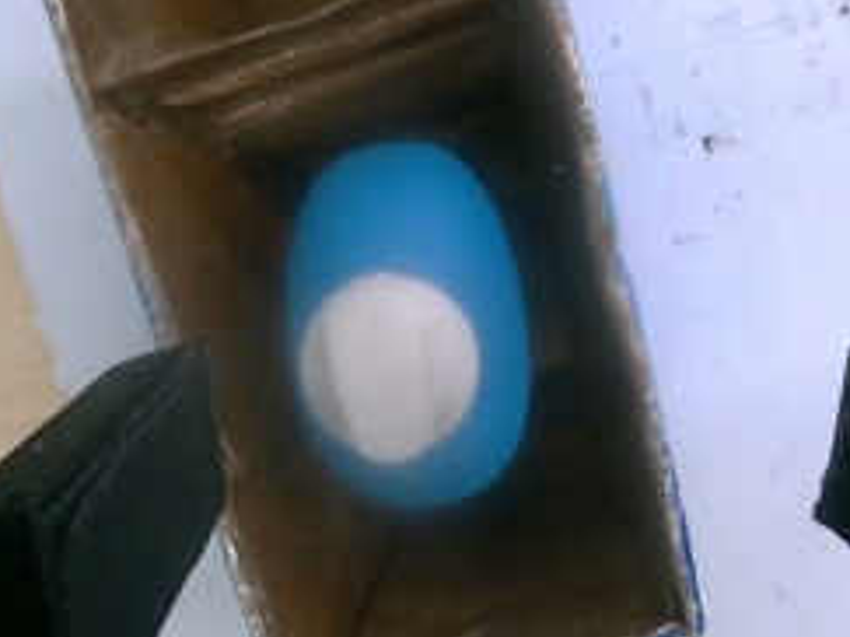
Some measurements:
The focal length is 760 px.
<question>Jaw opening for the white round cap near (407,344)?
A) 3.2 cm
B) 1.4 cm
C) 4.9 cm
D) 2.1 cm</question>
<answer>A)</answer>
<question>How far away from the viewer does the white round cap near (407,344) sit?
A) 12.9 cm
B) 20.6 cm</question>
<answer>A)</answer>
